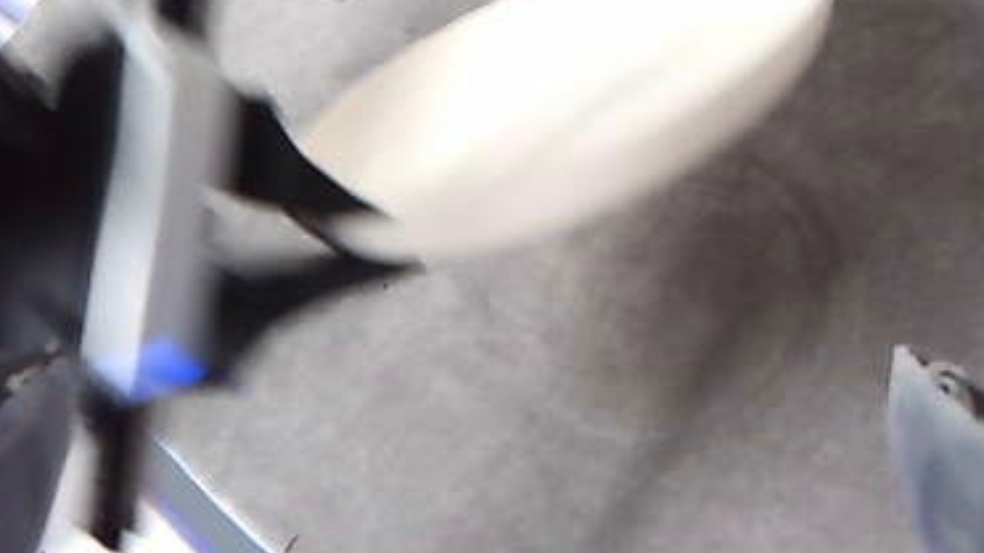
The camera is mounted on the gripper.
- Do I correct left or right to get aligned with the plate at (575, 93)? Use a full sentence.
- The side of the gripper that the plate at (575, 93) is on is the right.
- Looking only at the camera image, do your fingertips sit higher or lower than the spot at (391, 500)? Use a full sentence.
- The fingertips are higher in the camera image.
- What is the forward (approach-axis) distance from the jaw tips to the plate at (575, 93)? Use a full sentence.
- Projected onto the approach axis, the distance from the fingertips to the plate at (575, 93) comes to 25.1 centimeters.
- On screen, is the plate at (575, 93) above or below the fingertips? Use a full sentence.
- The plate at (575, 93) appears above the fingertips in the image.
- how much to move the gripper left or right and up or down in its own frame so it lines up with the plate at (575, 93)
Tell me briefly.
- Go 2.2 centimeters right and 5.0 centimeters down.
